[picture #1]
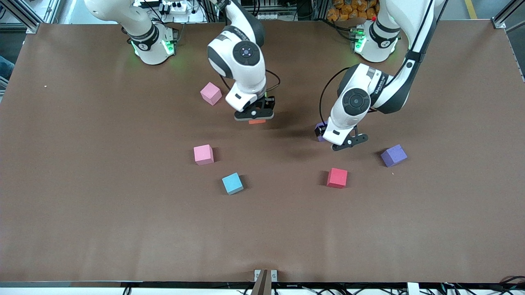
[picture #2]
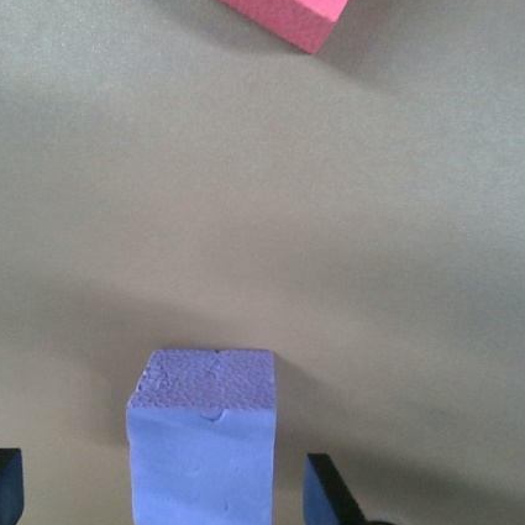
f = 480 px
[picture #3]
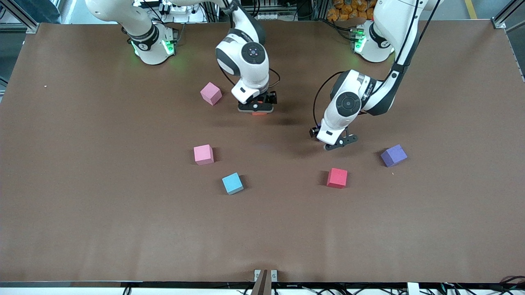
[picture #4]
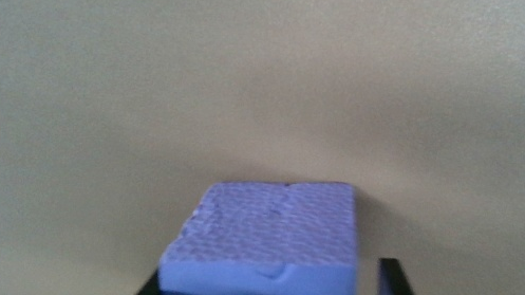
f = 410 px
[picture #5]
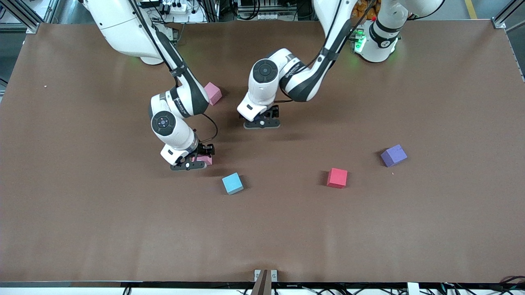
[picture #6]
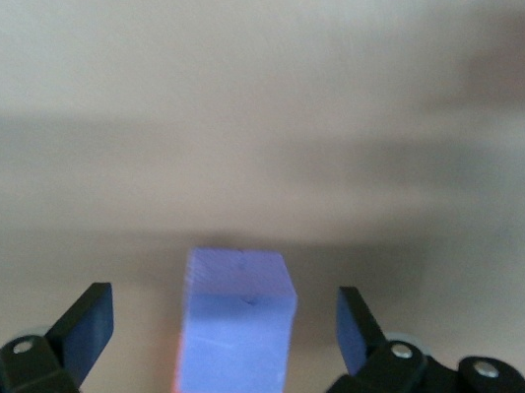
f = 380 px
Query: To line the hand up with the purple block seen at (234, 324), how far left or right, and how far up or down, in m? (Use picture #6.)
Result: right: 0.003 and down: 0.022
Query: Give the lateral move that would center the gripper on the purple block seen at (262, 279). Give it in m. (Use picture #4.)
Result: left: 0.003
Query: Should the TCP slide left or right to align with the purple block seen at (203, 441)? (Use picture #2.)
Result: right
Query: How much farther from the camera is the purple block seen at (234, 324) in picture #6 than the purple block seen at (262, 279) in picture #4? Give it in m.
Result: 0.075
